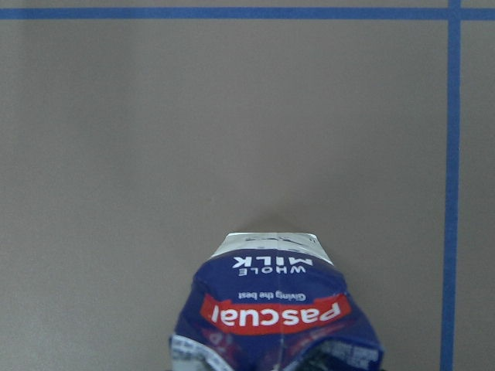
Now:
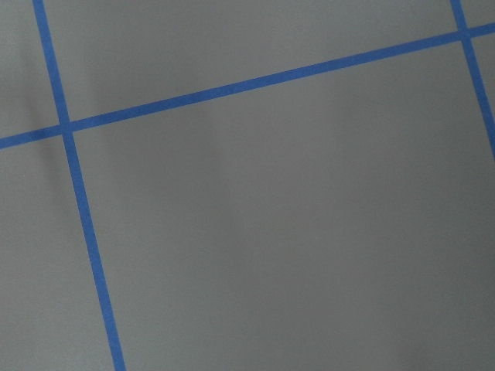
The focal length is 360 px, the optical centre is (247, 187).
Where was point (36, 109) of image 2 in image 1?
out of view
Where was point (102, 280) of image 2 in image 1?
out of view
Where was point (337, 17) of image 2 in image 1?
out of view
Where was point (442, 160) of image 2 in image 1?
[381, 152]
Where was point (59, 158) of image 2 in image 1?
out of view
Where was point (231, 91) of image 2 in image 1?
[163, 13]
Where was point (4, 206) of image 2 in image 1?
out of view
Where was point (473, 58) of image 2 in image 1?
[455, 42]
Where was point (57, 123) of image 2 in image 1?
out of view
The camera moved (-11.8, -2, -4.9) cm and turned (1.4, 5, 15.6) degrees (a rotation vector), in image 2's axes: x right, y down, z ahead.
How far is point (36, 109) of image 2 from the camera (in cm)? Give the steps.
Match in image 1: out of view, so can't triangulate
Estimated depth: about 34.1 cm
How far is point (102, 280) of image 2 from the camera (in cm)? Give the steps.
Match in image 1: out of view, so can't triangulate
Estimated depth: about 33.9 cm
